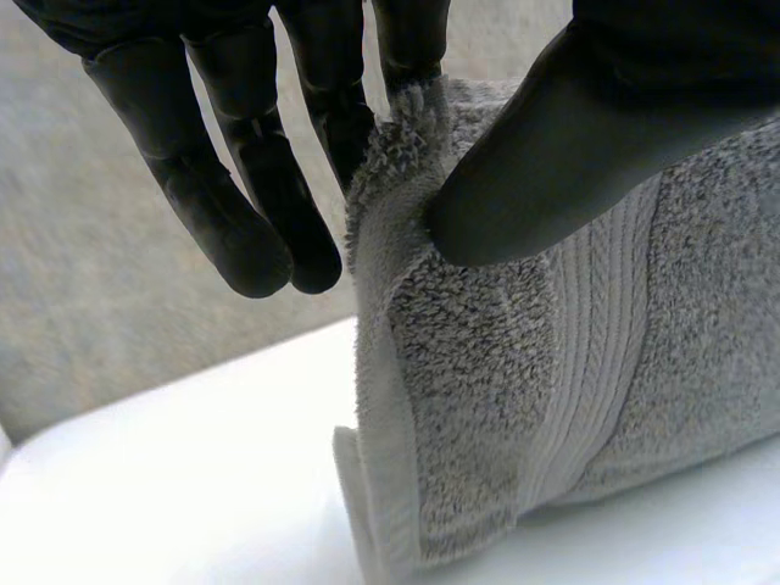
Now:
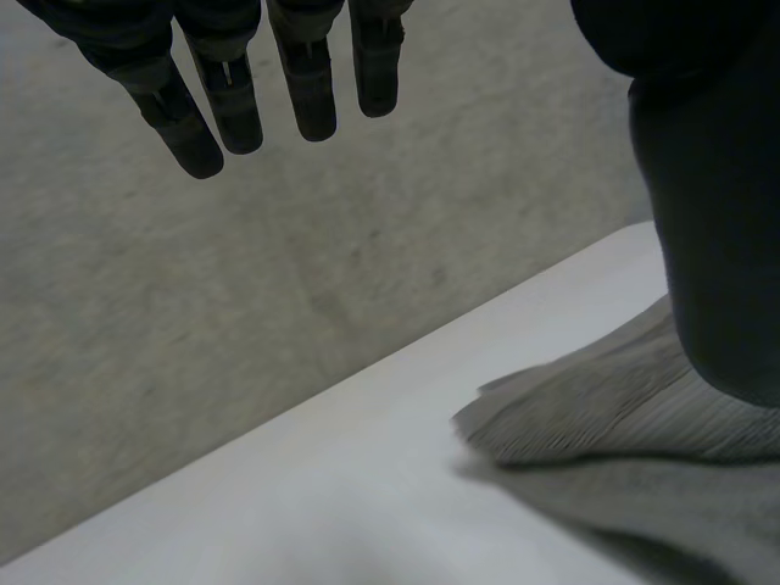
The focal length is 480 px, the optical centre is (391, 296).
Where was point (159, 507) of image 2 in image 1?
[276, 368]
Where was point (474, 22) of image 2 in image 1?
out of view
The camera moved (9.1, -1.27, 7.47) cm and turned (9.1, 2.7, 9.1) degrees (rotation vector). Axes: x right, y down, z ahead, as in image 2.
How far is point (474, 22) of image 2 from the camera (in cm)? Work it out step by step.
Same point in image 1: out of view, so can't triangulate
Depth ≈ 75.5 cm
